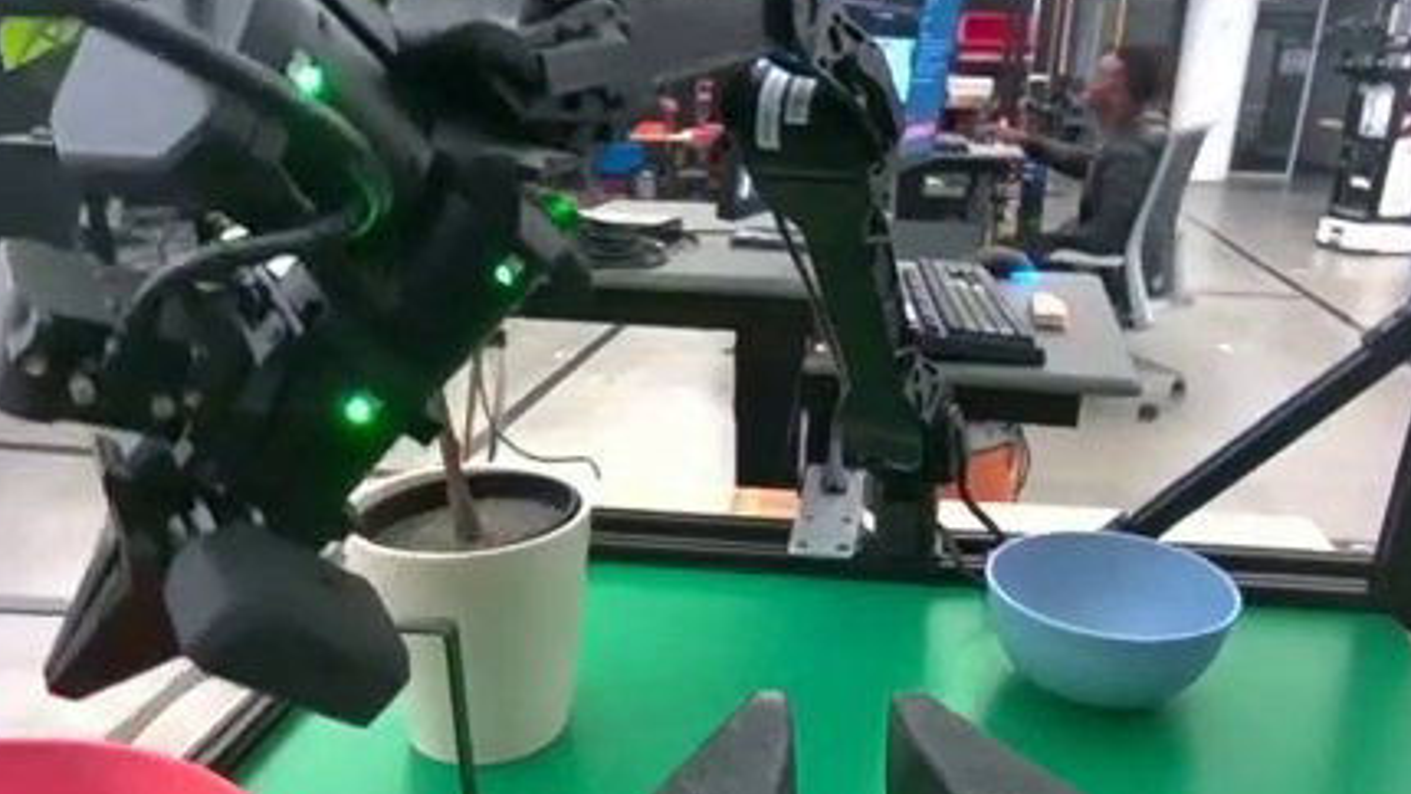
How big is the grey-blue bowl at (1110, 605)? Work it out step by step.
Real size ≈ 14.5 cm
Edges: (992, 620), (1235, 620)
Size in pixels = 1235 − 992 = 243 px
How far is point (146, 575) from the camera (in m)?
0.314
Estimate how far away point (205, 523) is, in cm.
31.3
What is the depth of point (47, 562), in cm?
294.8
